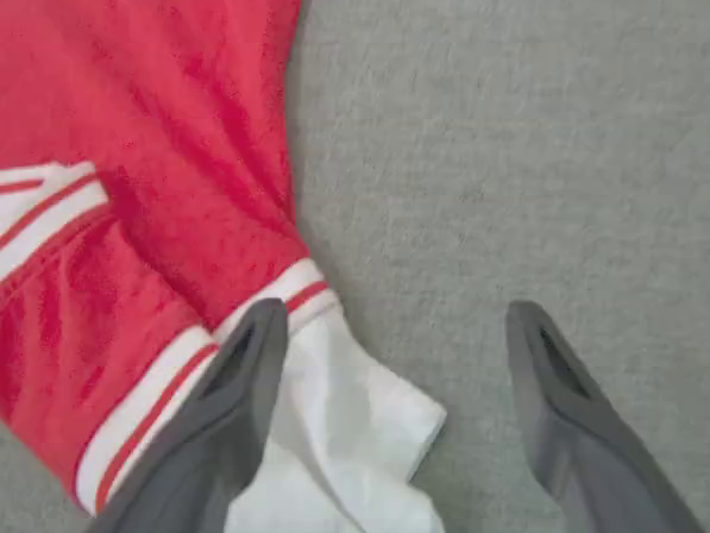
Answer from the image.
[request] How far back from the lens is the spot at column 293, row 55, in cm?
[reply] 20.9 cm
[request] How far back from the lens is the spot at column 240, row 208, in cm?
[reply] 19.1 cm
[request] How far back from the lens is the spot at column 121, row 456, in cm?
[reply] 15.6 cm
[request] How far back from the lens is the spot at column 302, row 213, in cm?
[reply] 19.0 cm
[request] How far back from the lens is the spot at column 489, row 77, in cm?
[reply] 19.0 cm
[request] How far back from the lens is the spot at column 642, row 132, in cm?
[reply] 17.4 cm
